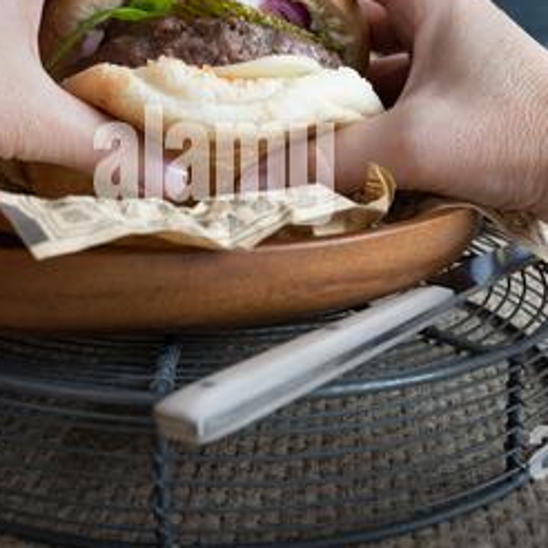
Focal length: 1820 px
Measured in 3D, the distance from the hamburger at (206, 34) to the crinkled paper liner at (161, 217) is 11.2 centimetres.
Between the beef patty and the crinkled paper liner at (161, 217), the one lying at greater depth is the beef patty.
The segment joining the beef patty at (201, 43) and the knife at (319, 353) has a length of 18.2 centimetres.
